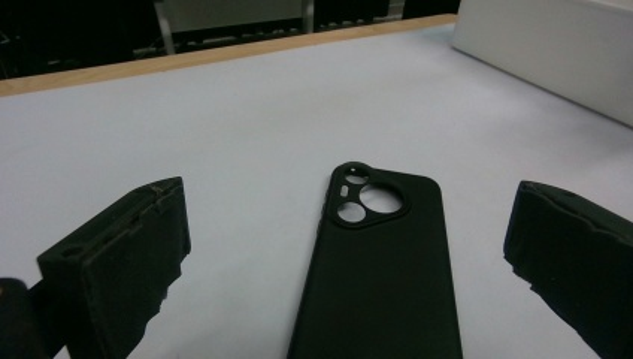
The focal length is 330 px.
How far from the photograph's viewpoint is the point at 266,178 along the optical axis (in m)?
0.238

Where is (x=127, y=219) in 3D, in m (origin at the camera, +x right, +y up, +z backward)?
(-0.039, -0.008, -0.066)

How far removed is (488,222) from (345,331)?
0.427ft

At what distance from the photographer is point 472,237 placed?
0.207 metres

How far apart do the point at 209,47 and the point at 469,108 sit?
2.003m

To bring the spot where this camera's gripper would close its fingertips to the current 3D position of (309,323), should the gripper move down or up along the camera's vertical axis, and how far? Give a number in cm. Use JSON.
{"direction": "down", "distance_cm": 6.5}

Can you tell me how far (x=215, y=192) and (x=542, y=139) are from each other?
291 mm

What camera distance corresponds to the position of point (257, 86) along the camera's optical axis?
0.349 m

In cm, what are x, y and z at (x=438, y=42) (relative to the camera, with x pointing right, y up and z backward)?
(18.1, 20.4, -47.9)

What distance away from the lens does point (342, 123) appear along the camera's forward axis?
300 mm

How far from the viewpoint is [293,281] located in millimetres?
178

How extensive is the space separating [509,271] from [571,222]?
0.451 feet

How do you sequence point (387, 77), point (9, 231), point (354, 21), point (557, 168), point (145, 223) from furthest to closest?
point (354, 21)
point (387, 77)
point (557, 168)
point (9, 231)
point (145, 223)

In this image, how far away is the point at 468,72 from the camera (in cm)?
40.1

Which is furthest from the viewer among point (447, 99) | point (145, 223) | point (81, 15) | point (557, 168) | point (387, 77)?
point (81, 15)

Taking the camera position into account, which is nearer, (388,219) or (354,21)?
(388,219)

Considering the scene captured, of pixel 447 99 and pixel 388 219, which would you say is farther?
pixel 447 99

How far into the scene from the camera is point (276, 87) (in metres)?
0.349

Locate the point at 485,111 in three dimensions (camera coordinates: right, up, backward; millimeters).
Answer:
(174, 70, -331)

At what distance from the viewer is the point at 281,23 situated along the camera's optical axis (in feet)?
5.816

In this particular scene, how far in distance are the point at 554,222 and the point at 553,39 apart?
372 millimetres

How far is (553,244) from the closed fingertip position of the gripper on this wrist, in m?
0.060

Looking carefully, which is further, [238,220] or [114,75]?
[114,75]

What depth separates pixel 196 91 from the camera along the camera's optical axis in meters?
0.333

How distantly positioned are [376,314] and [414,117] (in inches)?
8.39

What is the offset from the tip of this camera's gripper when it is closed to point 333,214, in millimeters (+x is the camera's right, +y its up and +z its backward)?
(1, -20, -89)

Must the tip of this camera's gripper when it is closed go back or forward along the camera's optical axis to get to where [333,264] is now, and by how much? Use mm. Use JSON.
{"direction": "forward", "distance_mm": 64}
